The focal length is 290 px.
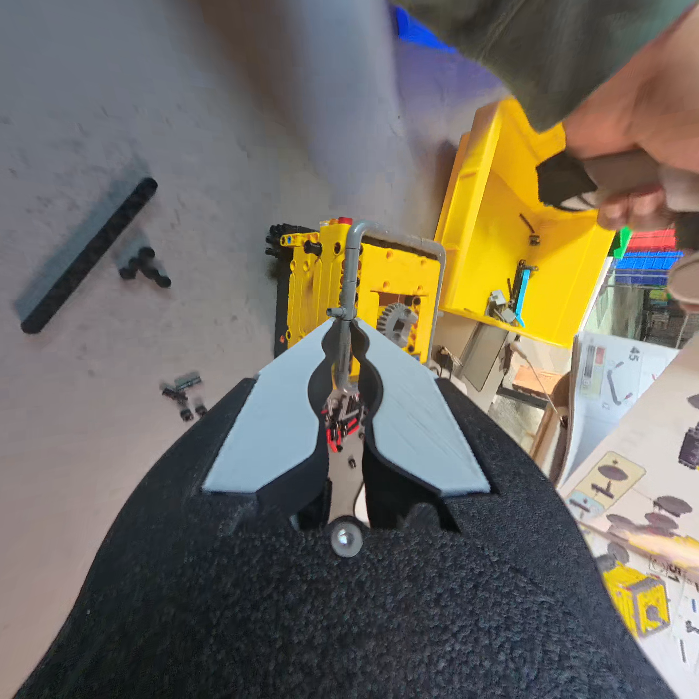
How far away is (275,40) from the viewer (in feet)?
0.65

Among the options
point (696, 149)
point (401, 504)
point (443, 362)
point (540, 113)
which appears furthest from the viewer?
point (443, 362)

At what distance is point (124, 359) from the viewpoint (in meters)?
0.18

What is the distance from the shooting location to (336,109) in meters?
0.24

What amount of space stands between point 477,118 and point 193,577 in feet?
1.30

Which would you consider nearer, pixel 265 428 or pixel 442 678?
pixel 442 678

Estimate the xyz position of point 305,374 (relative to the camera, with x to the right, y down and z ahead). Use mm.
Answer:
(-14, 8, 97)

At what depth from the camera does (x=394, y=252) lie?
6.60 inches

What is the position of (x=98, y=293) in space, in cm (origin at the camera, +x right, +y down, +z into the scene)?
(-14.3, -3.2, 16.8)

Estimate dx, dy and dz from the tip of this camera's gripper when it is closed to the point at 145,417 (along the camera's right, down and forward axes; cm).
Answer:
(-13.6, 6.0, 4.4)

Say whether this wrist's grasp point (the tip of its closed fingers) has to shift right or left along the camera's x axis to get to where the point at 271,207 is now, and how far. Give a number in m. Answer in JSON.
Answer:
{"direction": "left", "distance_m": 0.058}

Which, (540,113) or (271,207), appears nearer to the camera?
(540,113)

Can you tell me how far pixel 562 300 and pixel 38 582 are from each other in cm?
64.1

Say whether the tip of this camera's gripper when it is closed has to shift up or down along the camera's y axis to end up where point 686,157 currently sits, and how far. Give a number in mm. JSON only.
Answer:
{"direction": "up", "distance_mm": 77}

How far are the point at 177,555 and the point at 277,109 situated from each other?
0.852 feet

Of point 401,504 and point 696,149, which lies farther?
point 696,149

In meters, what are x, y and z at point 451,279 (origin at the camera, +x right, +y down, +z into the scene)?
(0.105, -0.072, 0.302)

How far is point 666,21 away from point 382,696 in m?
0.23

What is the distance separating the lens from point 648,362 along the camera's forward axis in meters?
0.26

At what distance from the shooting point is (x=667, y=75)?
12.8cm

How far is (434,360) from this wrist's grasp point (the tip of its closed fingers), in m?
0.28

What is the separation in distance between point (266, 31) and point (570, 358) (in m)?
4.01

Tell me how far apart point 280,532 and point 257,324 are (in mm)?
196

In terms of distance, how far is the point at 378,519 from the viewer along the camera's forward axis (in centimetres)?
35.7

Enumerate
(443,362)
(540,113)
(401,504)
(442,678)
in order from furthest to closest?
1. (443,362)
2. (540,113)
3. (401,504)
4. (442,678)

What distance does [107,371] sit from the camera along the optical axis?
0.18m

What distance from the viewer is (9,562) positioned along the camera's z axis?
168mm
